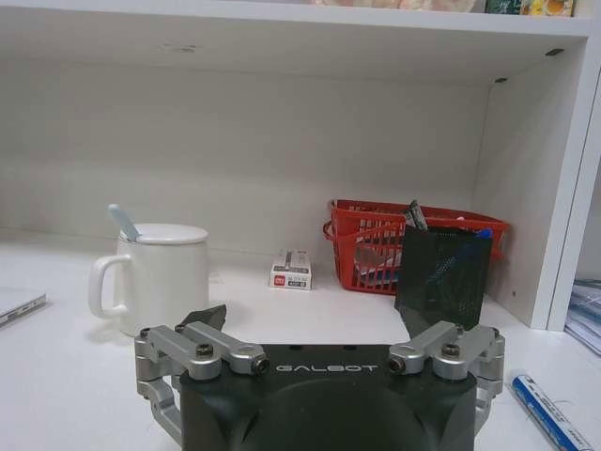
### From where this photo was taken, how far away is the white mug? A rough figure will do. Write numbers in words.
thirty-three centimetres

### Quick one: the surface at (218,92) or the red basket, which is farther out from the camera?
the surface at (218,92)

### So how far away from us is the surface at (254,188) in this picture? A rough figure will do. Write numbers in words.
sixty-eight centimetres

